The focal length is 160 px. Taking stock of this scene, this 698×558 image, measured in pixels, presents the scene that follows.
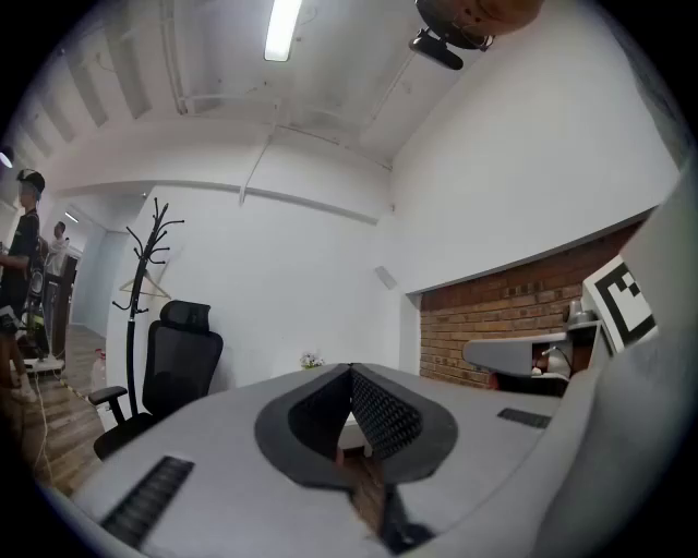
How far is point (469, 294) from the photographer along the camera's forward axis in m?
0.978

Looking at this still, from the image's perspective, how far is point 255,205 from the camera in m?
1.309

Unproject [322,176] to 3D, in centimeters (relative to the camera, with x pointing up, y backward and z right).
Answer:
(112.2, -157.0, -30.2)

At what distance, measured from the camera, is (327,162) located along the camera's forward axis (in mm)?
1650

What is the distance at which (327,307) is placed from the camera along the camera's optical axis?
129.5 centimetres

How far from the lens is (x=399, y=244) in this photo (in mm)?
1534

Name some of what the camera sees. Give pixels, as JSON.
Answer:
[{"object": "coat stand", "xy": [137, 286]}]

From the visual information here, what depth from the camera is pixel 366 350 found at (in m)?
1.305

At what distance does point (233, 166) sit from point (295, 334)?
5.705 ft

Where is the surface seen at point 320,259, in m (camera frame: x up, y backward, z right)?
(0.178, -1.384, -0.261)

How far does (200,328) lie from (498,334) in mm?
1760

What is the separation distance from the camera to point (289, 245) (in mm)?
1324

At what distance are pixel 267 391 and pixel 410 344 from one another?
4.672 feet

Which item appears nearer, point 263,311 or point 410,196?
point 263,311

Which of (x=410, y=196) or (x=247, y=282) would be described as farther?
(x=410, y=196)

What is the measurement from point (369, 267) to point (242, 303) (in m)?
1.110

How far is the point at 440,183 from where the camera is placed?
117.8 cm

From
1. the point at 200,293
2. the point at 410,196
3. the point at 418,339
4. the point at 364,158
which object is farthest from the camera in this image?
the point at 364,158
